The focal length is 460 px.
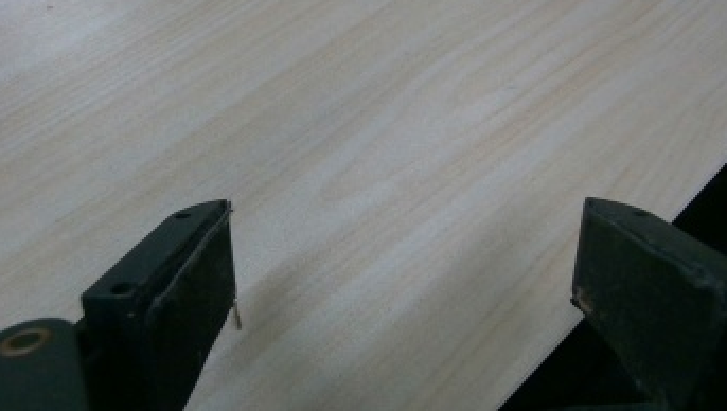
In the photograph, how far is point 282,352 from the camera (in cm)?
11.2

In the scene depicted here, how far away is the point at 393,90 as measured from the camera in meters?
0.142

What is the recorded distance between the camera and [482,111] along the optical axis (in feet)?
0.456

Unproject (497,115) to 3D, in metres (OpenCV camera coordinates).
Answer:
(0.041, -0.027, 0.138)

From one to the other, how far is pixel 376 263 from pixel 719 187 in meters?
0.104

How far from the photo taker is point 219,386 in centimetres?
10.9

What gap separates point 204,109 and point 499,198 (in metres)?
0.091

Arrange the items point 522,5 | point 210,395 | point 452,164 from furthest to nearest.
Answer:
1. point 522,5
2. point 452,164
3. point 210,395

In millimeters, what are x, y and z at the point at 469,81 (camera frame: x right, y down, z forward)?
(33, -39, 144)

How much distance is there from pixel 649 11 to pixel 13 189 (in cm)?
20.9

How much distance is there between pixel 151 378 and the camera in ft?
0.213

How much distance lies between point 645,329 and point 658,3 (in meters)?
0.135

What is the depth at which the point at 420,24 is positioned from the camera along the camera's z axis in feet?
0.501

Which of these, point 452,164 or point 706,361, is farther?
point 452,164

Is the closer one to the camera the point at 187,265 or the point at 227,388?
the point at 187,265

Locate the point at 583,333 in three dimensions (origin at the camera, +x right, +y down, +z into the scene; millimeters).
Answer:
(54, 32, 113)

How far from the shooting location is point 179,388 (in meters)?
0.072

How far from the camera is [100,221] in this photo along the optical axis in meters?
0.125

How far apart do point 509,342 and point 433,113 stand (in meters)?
0.068

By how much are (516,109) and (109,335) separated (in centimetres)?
12.1

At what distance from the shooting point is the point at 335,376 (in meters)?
0.110

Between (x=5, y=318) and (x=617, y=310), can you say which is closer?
(x=617, y=310)

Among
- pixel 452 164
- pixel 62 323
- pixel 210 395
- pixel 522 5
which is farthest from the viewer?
pixel 522 5
